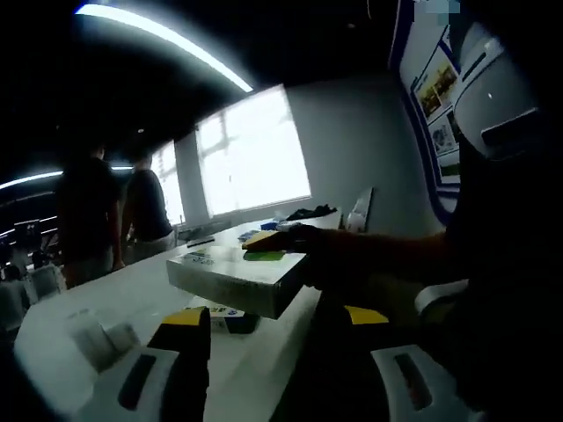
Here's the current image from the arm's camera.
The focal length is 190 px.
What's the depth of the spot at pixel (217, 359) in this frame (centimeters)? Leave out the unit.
17.7
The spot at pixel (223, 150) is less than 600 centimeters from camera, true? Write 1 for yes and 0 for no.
1
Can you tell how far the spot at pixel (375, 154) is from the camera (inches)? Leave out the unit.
78.4
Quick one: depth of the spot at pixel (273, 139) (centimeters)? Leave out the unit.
246.6
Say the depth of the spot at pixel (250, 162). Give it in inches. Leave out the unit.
104.7
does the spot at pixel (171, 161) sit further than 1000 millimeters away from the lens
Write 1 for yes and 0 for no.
1
